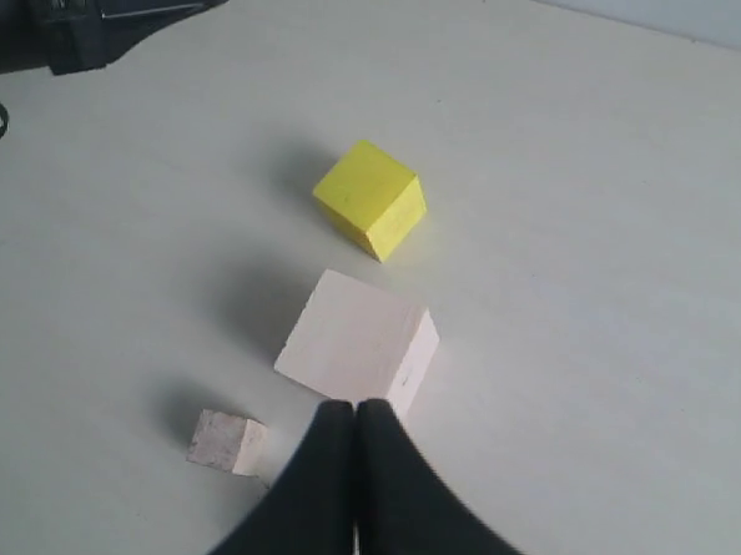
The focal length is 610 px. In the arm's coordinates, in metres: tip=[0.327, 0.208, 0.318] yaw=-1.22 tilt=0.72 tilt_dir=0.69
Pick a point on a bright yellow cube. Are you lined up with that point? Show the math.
Bright yellow cube: pixel (369, 193)
Where the gripper would land if lowered vertically: (474, 469)
Error right in the image ≈ -0.065 m
Error up in the image ≈ 0.201 m
Image right, in the arm's axes = (cos(yaw), sin(yaw)) = (cos(-1.22), sin(-1.22)) = (0.344, -0.939)
Image up, in the arm's axes = (-sin(yaw), cos(yaw)) = (0.939, 0.344)
Move = error right × image right + error up × image up = -0.065 × (0.344, -0.939) + 0.201 × (0.939, 0.344) = (0.166, 0.130) m
Goal = tip + move = (0.327, 0.208) + (0.166, 0.130) = (0.493, 0.338) m
Length of the move = √(0.166² + 0.130²) = 0.211 m
Lined up (within 0.02 m)? 0.211 ≥ 0.02, so no
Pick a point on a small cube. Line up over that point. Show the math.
Small cube: pixel (228, 442)
Where the gripper would land if lowered vertically: (474, 469)
Error right in the image ≈ -0.173 m
Error up in the image ≈ 0.016 m
Image right, in the arm's axes = (cos(yaw), sin(yaw)) = (cos(-1.22), sin(-1.22)) = (0.344, -0.939)
Image up, in the arm's axes = (-sin(yaw), cos(yaw)) = (0.939, 0.344)
Move = error right × image right + error up × image up = -0.173 × (0.344, -0.939) + 0.016 × (0.939, 0.344) = (-0.044, 0.168) m
Goal = tip + move = (0.327, 0.208) + (-0.044, 0.168) = (0.283, 0.376) m
Length of the move = √((-0.044)² + 0.168²) = 0.174 m
Lined up to begin with (within 0.02 m)? 0.174 ≥ 0.02, so no
